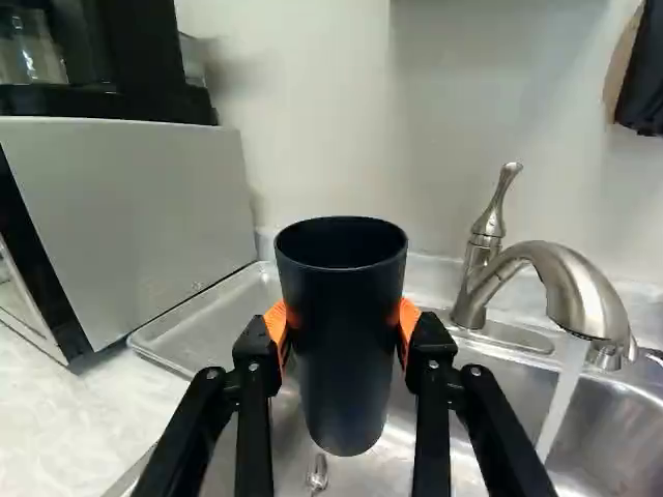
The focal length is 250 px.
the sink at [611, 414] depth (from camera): 34cm.
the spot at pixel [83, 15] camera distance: 29cm.
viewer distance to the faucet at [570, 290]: 19cm.
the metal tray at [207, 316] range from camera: 47cm.
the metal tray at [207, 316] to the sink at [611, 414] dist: 66cm.
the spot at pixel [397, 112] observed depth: 45cm.
